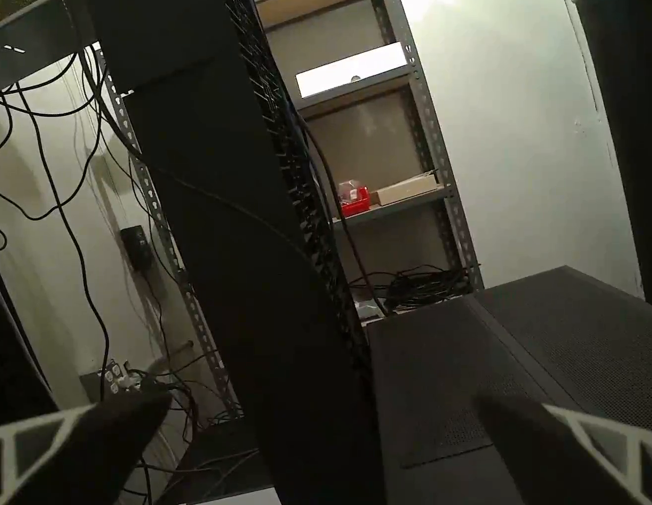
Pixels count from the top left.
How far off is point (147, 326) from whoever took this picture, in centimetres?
About 173.9cm from the camera.
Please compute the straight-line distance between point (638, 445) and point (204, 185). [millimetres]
That's roughly 488mm.
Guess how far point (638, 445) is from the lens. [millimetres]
72mm.
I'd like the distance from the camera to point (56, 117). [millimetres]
Point (56, 117) sits about 1469mm away.
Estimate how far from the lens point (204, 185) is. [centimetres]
Close to 51.4cm.
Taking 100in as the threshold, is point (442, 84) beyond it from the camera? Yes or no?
No.
